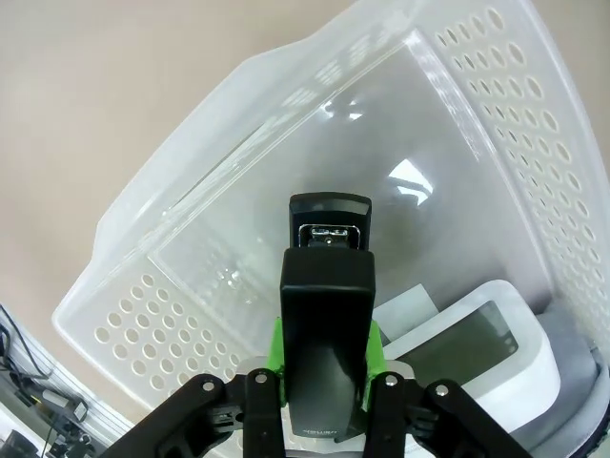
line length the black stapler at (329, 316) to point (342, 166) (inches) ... 3.4
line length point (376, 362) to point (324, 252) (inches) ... 1.7
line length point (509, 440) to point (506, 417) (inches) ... 2.9
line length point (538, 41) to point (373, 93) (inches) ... 3.3
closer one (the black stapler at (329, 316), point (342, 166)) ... black stapler at (329, 316)
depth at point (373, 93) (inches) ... 5.6
